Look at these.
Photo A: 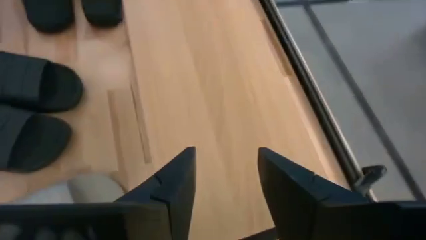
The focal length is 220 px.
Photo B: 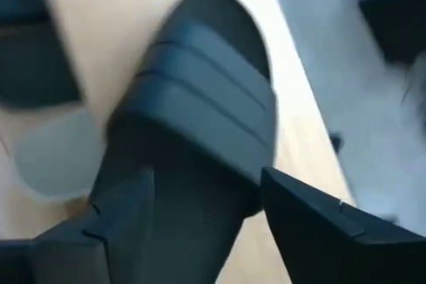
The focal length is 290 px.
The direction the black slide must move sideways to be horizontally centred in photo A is right.
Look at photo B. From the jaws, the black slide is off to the left as seen in the photo.
